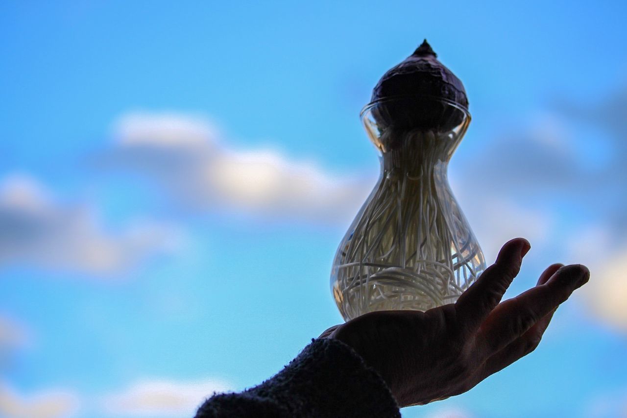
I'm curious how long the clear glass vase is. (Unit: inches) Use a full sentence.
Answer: The actual length of the clear glass vase is close to 5.3 inches.
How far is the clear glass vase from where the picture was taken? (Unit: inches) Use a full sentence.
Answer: The camera's distance to the clear glass vase comes out to 24.5 inches.
